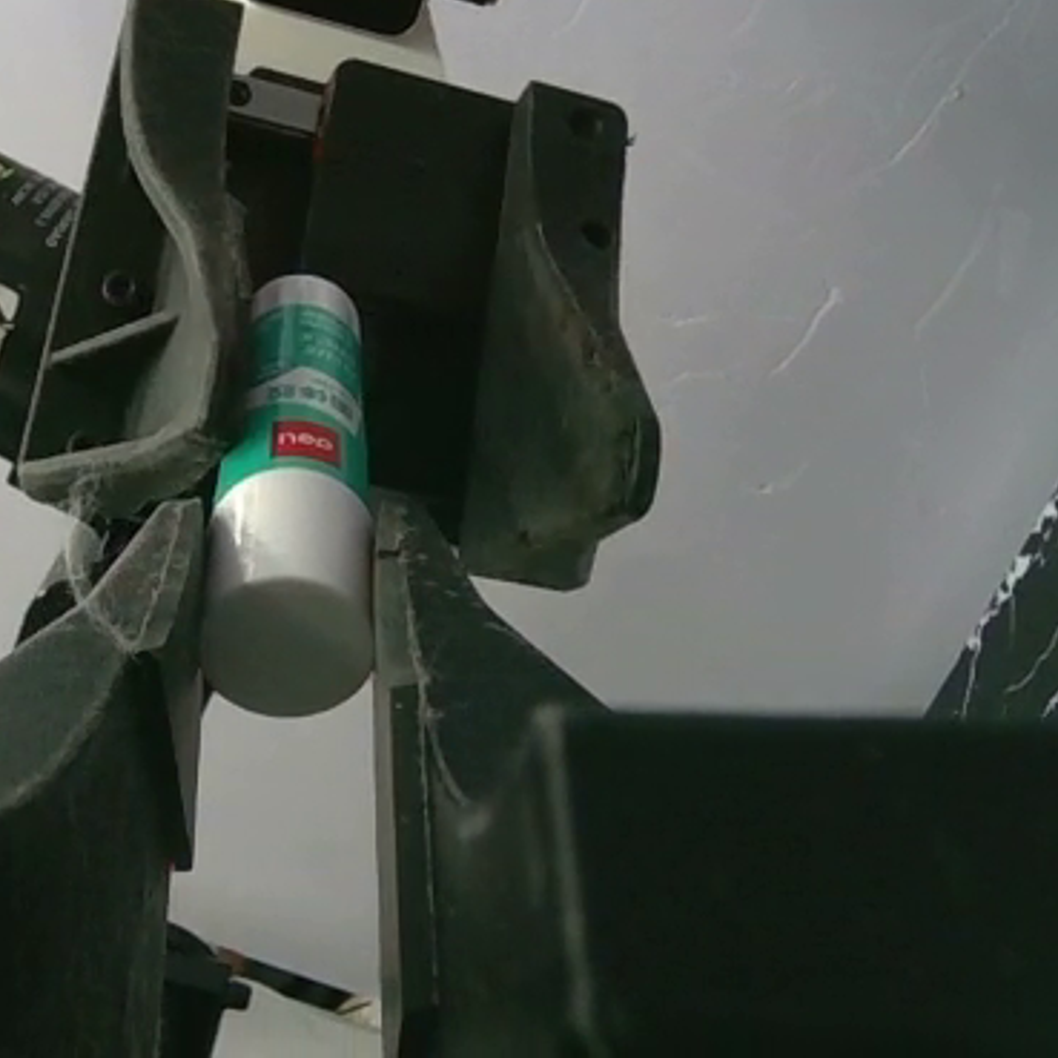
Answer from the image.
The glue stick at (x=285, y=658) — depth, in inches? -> 5.1
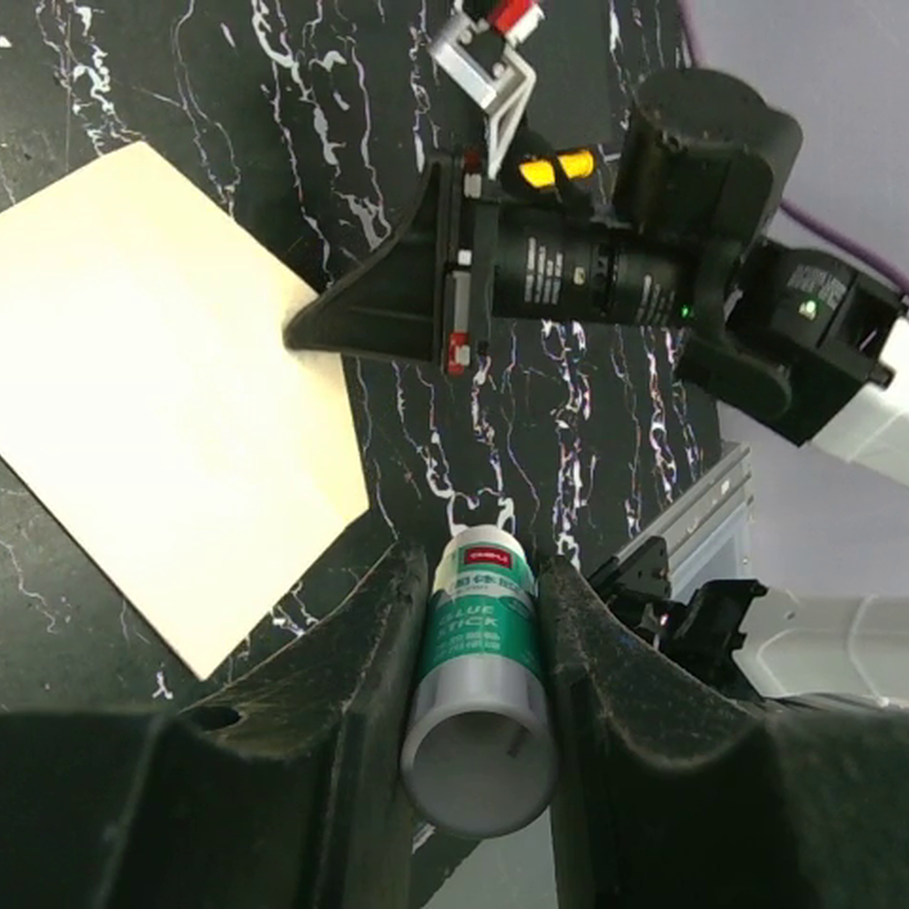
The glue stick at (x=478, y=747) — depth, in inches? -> 4.1
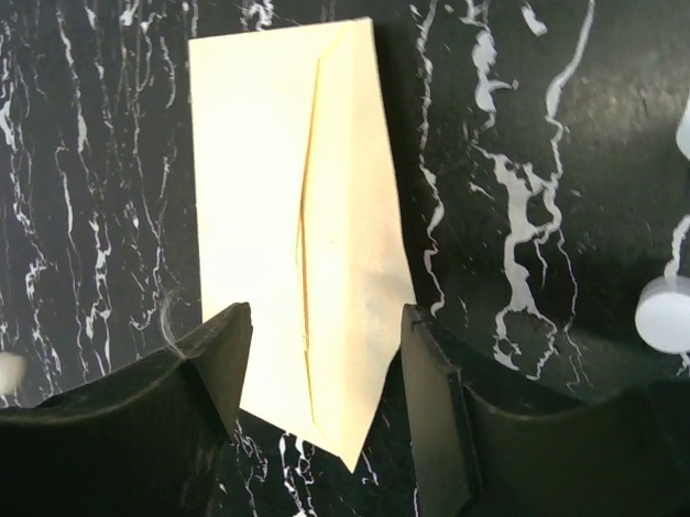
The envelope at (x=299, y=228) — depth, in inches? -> 9.7
